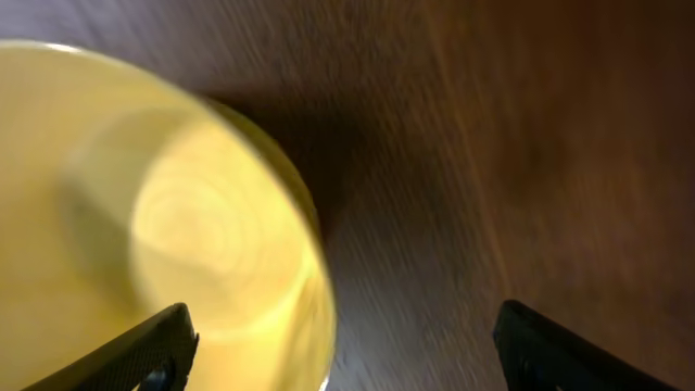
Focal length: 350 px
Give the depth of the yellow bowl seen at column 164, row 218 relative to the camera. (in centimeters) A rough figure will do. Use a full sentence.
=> The yellow bowl seen at column 164, row 218 appears at a camera distance of 13 cm.
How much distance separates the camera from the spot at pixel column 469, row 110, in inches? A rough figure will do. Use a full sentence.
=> The spot at pixel column 469, row 110 sits 4 in from the camera.
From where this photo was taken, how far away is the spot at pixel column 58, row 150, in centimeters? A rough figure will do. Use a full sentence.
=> From where the picture was taken, the spot at pixel column 58, row 150 is about 11 cm away.
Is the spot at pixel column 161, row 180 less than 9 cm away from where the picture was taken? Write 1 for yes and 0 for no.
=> 0
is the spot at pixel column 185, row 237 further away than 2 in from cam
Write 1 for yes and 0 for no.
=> 1
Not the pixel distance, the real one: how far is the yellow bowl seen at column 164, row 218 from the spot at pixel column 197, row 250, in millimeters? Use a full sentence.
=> The straight-line distance between the yellow bowl seen at column 164, row 218 and the spot at pixel column 197, row 250 is 16 mm.
